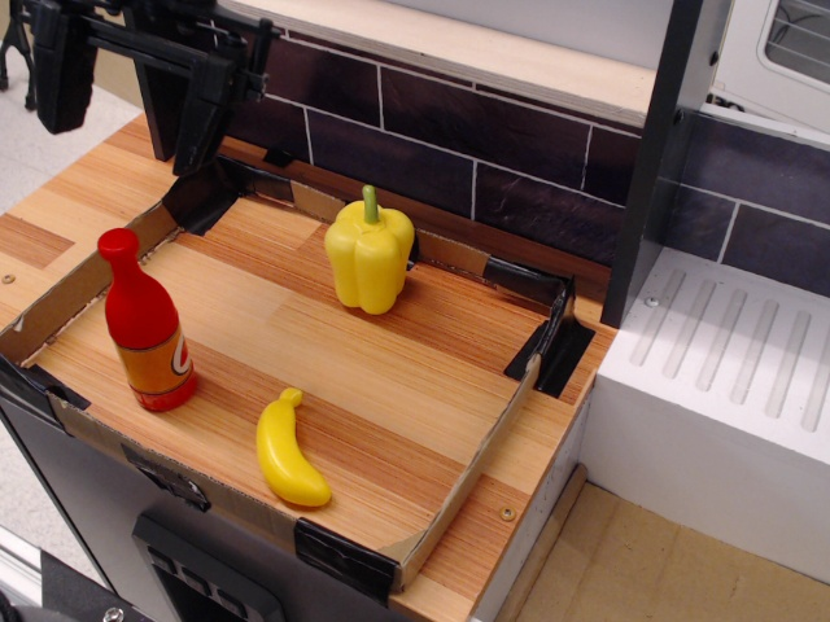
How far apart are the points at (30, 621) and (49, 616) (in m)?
0.006
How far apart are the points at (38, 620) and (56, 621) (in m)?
0.006
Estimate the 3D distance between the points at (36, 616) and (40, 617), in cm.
0.1
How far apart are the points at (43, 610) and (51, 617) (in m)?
0.004
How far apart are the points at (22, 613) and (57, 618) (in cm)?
1.2
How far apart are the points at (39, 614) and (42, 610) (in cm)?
0.1
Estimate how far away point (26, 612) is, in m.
0.255
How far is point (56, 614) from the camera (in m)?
0.255
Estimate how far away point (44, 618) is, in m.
0.254
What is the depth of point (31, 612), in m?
0.255
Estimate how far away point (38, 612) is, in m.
0.255
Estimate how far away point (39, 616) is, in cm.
25.4
